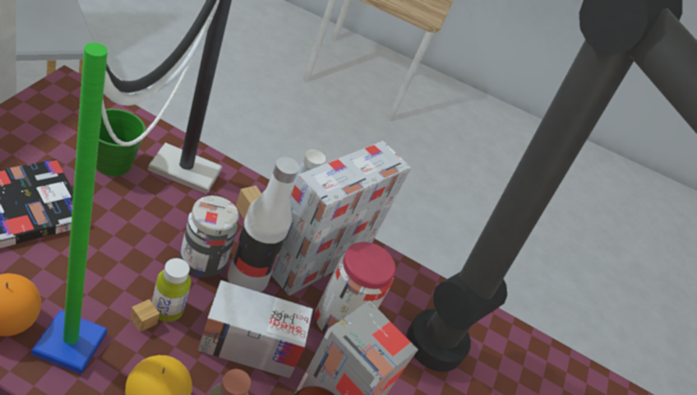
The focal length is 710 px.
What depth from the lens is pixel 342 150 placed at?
8.704 feet

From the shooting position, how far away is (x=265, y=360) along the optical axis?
3.010ft

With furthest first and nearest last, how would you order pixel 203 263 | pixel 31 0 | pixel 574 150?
pixel 31 0 → pixel 203 263 → pixel 574 150

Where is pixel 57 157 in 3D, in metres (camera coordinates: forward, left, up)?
(1.076, 0.443, 0.061)

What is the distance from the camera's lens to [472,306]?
918mm

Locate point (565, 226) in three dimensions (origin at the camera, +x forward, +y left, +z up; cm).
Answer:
(276.1, -85.1, -11.4)

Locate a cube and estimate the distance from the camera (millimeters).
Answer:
[144,315], 905 millimeters

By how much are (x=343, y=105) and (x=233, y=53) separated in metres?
0.499

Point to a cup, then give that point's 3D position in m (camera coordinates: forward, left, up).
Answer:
[114,154], at (1.041, 0.345, 0.064)

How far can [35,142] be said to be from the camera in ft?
3.552

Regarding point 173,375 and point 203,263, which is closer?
point 173,375

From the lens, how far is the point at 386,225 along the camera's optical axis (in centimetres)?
244.3

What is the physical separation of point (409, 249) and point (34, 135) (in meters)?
1.503

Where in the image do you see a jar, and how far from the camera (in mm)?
[356, 283], 919 mm

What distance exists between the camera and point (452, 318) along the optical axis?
0.952 metres

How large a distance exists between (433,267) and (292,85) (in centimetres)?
97.4

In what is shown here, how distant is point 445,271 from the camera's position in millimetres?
2381

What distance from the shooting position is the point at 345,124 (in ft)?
9.084

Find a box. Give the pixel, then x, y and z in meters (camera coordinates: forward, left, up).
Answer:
(337, 212), at (0.939, 0.015, -0.020)

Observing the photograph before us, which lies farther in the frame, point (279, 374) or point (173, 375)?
point (279, 374)

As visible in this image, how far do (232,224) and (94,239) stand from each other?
20.8 cm
